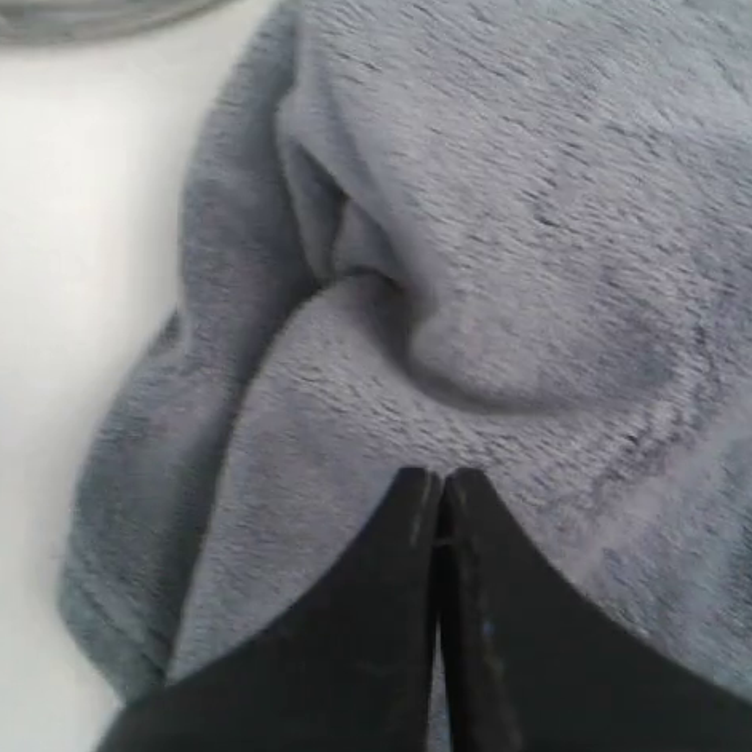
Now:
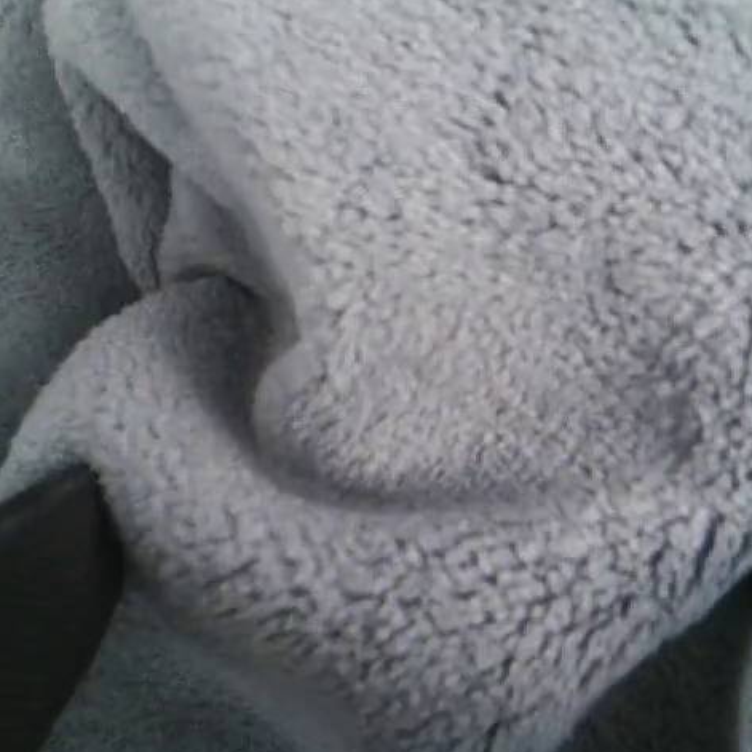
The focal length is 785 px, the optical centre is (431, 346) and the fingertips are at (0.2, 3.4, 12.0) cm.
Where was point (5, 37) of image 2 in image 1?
[247, 117]
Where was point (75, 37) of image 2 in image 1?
[308, 130]
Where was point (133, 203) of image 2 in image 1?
[318, 224]
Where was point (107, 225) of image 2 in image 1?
[298, 239]
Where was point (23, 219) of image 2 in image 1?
[251, 233]
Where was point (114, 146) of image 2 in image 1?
[311, 189]
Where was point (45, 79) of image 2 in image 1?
[267, 145]
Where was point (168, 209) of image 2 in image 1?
[339, 227]
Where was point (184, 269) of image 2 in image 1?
[349, 267]
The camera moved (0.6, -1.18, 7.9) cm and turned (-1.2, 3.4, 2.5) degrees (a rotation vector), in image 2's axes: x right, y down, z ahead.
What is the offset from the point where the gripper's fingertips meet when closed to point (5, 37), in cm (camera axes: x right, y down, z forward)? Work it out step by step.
In image 1: (247, 117)
Lens distortion: small
Corrected for the turn = (247, 117) rotated by (1.2, -3.4, -2.5) degrees = (185, 105)
Disparity in x = 185 - 5 = 180 px
Pixels from centre = 185 - 431 = -246 px
Depth = (focal length * move right - pixels from centre * move ahead) / disparity = (785 * 0.6 - (-246) * 7.9) / 180 = (471 - (-1943.4)) / 180 = 2414.4 / 180 = 13.4 cm
Right of the camera = (x - centre x) * depth / focal length = (5 - 431) * 13.4 / 785 = -7.3 cm
Down from the camera = (y - centre y) * depth / focal length = (37 - 346) * 13.4 / 785 = -5.3 cm
From the fingertips = (right, down, depth) - fingertips = (-7.3, -5.3, 13.4) - (0.2, 3.4, 12.0) = (-7.5, -8.7, 1.4) cm
Between the fingers? no
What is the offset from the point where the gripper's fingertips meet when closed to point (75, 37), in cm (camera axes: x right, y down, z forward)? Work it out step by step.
In image 1: (308, 130)
Lens distortion: small
Corrected for the turn = (308, 130) rotated by (1.2, -3.4, -2.5) degrees = (249, 116)
Disparity in x = 249 - 75 = 174 px
Pixels from centre = 249 - 431 = -182 px
Depth = (focal length * move right - pixels from centre * move ahead) / disparity = (785 * 0.6 - (-182) * 7.9) / 174 = (471 - (-1437.8)) / 174 = 1908.8 / 174 = 11.0 cm
Right of the camera = (x - centre x) * depth / focal length = (75 - 431) * 11.0 / 785 = -5.0 cm
Down from the camera = (y - centre y) * depth / focal length = (37 - 346) * 11.0 / 785 = -4.3 cm
From the fingertips = (right, down, depth) - fingertips = (-5.0, -4.3, 11.0) - (0.2, 3.4, 12.0) = (-5.2, -7.7, -1.0) cm
Between the fingers? no
